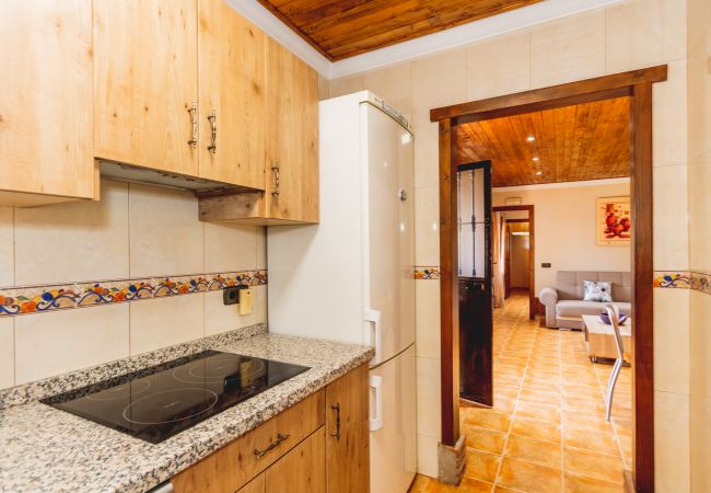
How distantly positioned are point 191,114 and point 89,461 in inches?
38.1

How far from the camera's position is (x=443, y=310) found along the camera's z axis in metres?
2.07

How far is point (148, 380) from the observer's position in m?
1.25

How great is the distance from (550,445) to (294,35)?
308cm

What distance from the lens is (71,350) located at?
1.18 m

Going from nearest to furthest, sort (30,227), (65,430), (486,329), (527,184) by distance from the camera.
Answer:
(65,430)
(30,227)
(486,329)
(527,184)

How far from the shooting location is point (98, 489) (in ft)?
2.20

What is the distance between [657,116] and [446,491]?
2142 millimetres

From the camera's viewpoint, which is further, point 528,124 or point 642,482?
point 528,124

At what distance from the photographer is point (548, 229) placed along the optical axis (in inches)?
272

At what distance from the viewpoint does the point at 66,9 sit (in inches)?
34.8

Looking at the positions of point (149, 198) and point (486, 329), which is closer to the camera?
point (149, 198)

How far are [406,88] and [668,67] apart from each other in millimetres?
1229

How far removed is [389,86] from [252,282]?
1433mm

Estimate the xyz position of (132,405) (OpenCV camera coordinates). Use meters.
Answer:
(-0.63, 0.45, 1.04)

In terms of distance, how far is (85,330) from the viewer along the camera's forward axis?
122 centimetres

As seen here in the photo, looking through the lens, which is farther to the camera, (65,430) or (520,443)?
(520,443)

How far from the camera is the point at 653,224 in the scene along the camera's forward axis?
160 centimetres

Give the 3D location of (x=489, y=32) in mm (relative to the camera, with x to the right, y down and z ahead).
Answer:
(710, -1133, 1937)

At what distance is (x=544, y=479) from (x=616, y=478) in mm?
427

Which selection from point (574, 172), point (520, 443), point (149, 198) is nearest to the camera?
point (149, 198)

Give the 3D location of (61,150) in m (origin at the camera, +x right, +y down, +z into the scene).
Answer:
(-0.70, -0.23, 0.87)

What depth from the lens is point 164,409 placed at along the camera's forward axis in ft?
3.34
